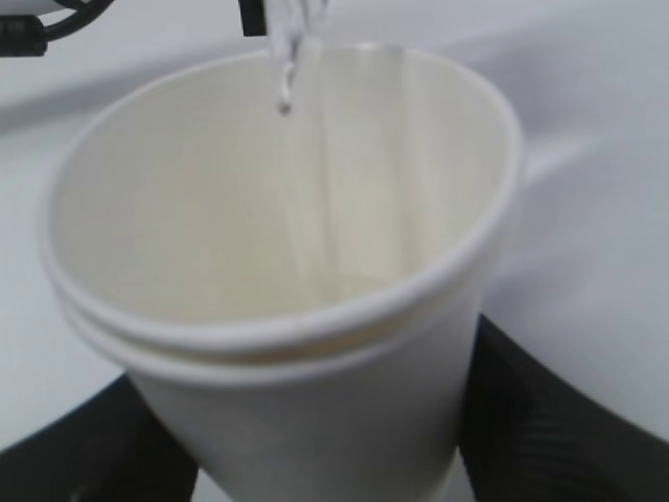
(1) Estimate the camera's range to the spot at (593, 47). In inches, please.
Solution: about 13.0 in
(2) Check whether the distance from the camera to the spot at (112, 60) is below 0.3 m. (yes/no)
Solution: no
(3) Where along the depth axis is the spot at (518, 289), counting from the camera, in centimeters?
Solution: about 18.6 cm
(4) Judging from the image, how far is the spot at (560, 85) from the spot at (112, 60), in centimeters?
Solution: about 35.5 cm
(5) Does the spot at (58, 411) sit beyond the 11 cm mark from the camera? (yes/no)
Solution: yes
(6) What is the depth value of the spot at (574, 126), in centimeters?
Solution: about 26.4 cm
